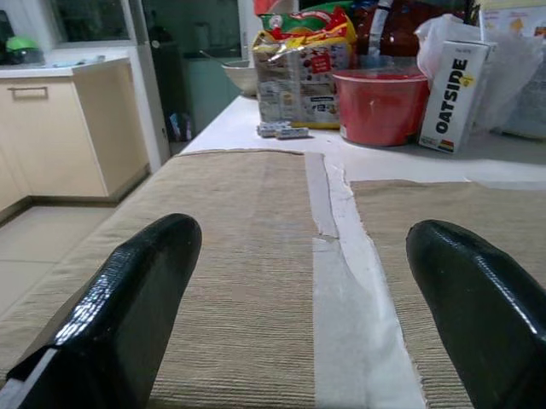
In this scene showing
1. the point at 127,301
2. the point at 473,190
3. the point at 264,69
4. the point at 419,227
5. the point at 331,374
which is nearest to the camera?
the point at 127,301

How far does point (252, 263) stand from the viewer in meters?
0.231

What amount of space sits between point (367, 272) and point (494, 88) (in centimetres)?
30.3

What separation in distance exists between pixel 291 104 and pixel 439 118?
21.4 cm

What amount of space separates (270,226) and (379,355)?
13.4 centimetres

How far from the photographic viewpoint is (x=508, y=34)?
1.213 feet

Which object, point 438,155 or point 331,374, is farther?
point 438,155

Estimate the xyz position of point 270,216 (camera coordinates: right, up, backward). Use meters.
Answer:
(-0.004, -0.009, -0.288)

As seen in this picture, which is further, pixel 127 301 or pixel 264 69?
pixel 264 69

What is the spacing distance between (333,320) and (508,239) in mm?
151

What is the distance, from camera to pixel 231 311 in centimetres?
19.3

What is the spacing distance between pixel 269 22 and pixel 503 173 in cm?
44.0

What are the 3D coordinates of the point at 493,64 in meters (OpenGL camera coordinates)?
(0.234, 0.151, -0.363)

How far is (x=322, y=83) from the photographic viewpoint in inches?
19.25

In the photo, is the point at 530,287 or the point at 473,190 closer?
the point at 530,287

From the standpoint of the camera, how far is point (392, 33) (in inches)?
19.08

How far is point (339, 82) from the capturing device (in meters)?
0.433

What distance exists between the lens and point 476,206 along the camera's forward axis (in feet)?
0.939

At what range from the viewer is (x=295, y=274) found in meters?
0.219

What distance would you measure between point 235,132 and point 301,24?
0.708 feet

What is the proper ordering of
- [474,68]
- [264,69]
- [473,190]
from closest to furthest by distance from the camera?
[473,190], [474,68], [264,69]

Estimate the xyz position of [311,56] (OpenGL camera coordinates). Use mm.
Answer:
(52, 210, -479)

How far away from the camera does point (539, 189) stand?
0.309 metres
